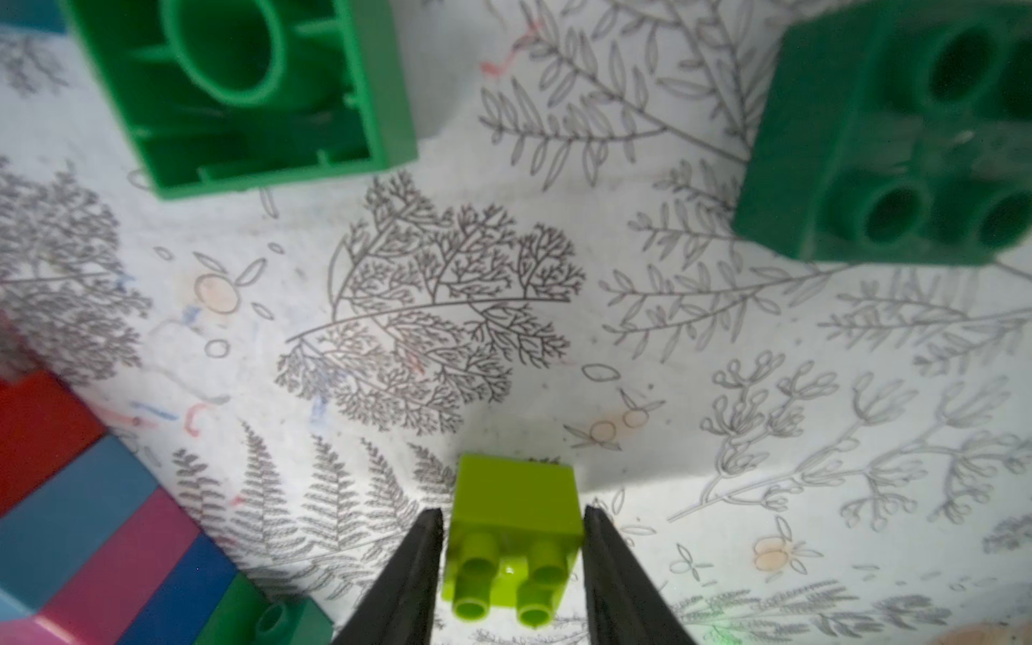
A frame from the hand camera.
- the lime lego brick at 517,527 physical width: 31 mm
- the light blue oblong plastic brick at 98,509 → the lime lego brick at 517,527 length: 105 mm
